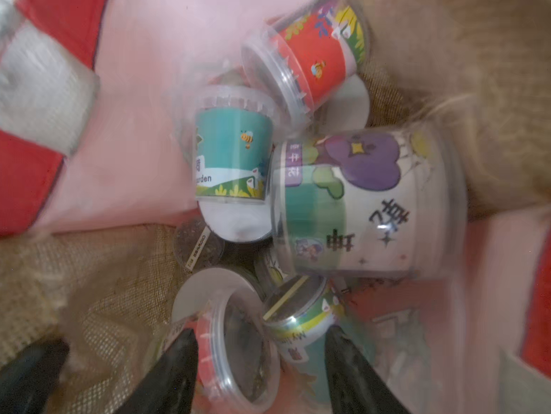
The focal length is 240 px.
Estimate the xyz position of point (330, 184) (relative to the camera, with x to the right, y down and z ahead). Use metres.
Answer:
(0.026, -0.010, 0.117)

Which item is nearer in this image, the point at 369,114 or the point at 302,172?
the point at 302,172

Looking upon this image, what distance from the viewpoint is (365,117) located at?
18.2 cm

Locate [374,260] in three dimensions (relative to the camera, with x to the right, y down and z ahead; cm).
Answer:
(4.9, 2.5, 12.1)

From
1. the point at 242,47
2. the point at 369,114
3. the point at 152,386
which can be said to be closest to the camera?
the point at 152,386

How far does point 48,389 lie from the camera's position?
3.43 inches

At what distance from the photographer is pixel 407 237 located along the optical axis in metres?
0.113

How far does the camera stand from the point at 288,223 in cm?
12.4

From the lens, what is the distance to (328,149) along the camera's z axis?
0.407 ft

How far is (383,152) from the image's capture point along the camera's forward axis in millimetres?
116

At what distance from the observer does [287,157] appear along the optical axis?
0.127 metres

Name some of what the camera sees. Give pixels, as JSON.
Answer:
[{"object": "bag", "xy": [510, 103]}, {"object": "red-labelled seed jar", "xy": [234, 361]}]

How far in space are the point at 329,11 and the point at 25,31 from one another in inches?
5.51

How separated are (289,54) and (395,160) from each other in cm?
7.8

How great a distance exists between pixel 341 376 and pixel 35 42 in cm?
14.7

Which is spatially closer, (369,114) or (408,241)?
(408,241)

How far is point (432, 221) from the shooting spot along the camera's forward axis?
0.359ft

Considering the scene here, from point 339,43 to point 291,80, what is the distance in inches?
1.35
